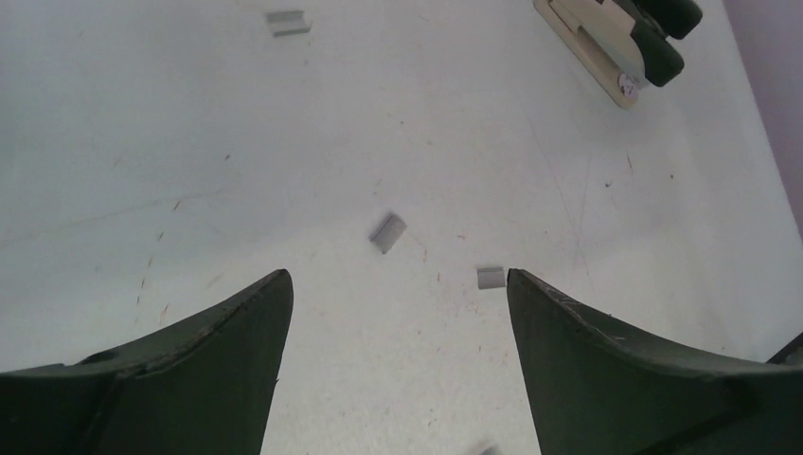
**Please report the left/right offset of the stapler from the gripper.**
That's 0.202 m right.

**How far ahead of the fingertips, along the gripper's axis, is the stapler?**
Approx. 0.303 m.

